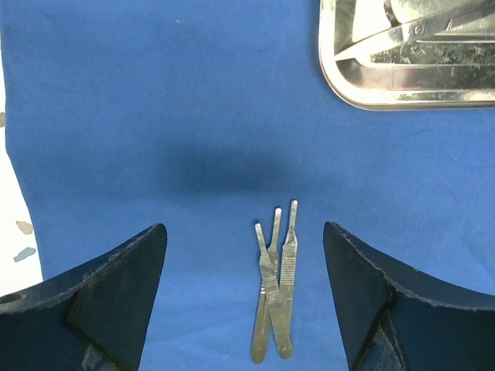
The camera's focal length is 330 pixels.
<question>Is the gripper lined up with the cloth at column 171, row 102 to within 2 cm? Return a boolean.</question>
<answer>False</answer>
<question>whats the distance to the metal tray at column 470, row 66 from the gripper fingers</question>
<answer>Approximately 15.3 cm.</answer>
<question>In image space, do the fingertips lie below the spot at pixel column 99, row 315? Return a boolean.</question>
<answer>False.</answer>
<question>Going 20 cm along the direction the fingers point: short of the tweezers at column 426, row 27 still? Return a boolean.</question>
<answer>False</answer>
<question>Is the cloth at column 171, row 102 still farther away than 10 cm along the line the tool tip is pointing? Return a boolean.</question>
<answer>False</answer>
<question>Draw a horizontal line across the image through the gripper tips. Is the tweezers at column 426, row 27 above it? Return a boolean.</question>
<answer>True.</answer>
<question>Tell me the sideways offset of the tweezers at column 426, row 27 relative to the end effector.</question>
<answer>9.5 cm to the right.</answer>
